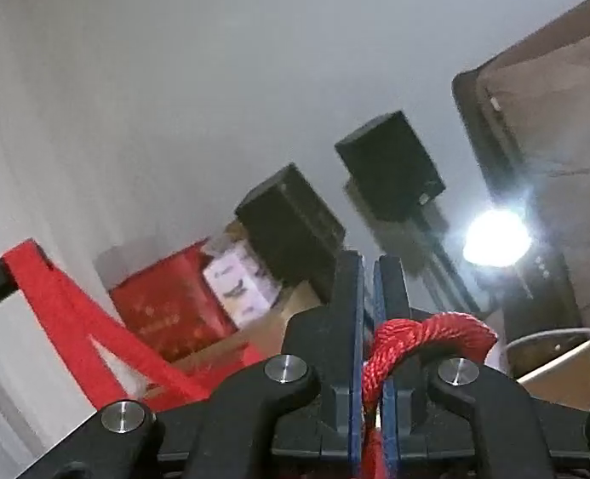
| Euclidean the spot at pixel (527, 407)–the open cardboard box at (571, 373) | 53.0 cm |
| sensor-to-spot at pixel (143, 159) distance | 153.7 cm |
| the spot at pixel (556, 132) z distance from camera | 92.9 cm |
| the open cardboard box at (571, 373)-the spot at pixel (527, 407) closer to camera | the spot at pixel (527, 407) |
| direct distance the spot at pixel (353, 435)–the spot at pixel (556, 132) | 101.7 cm |
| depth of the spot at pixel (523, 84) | 98.0 cm |
